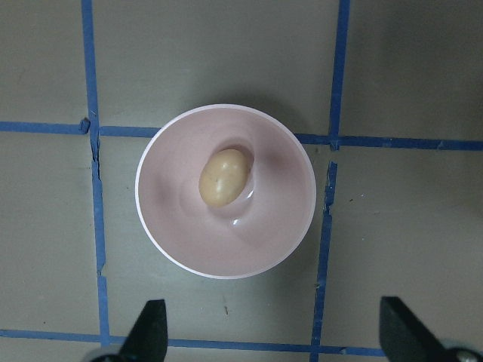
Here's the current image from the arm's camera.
Sideways and up-down adjustment to point the claw at the egg at 223,176?
(A) 1 inch left; 2 inches up (B) 1 inch right; 2 inches up (C) 1 inch left; 2 inches down (D) 1 inch right; 2 inches down
Answer:
(A) 1 inch left; 2 inches up
Teleop check — nudging the hand 4 inches forward, would it still be short of the egg at 223,176?
(A) No (B) Yes
Answer:
(B) Yes
Would the gripper still be short of the pink bowl at 235,240 after advancing 4 inches in the direction it points?
(A) Yes (B) No
Answer:
(A) Yes
